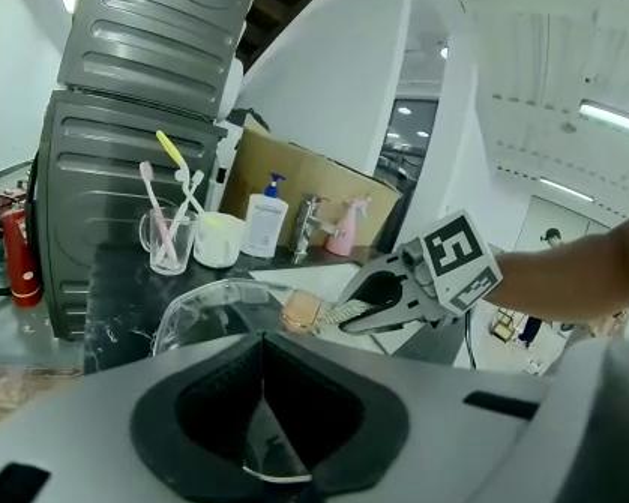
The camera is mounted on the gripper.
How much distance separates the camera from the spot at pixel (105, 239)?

The camera is 49.0 centimeters from the spot at pixel (105, 239).

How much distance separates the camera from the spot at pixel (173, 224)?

The camera is 32.9 centimeters from the spot at pixel (173, 224).

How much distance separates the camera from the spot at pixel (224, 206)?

The camera is 104.8 centimeters from the spot at pixel (224, 206).

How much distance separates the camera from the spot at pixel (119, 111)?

The camera is 37.1 centimeters from the spot at pixel (119, 111).

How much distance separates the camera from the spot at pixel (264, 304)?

The camera is 36.2 centimeters from the spot at pixel (264, 304).

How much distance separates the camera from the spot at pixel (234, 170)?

The camera is 93.8 centimeters from the spot at pixel (234, 170).

